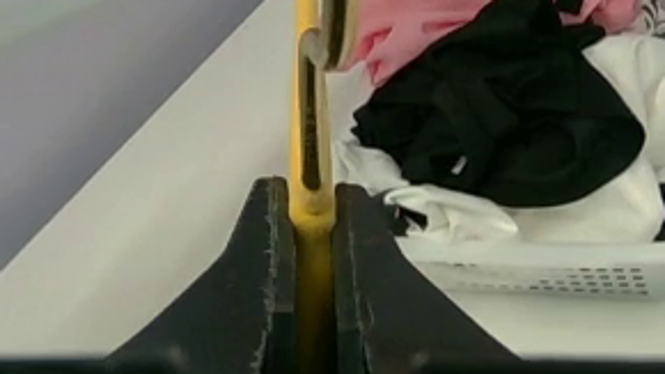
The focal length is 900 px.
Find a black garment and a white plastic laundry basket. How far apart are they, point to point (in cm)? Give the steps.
Black garment: pixel (498, 113), depth ≈ 56.4 cm
White plastic laundry basket: pixel (494, 267), depth ≈ 57.2 cm
Gap across the image ≈ 9.8 cm
Depth gap = 57.2 - 56.4 = 0.8 cm
Distance = √(gap across the image² + depth gap²) = √(9.8² + 0.8²) = 9.8 cm
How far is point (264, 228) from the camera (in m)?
0.120
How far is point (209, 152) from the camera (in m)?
0.874
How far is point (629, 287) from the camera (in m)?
0.600
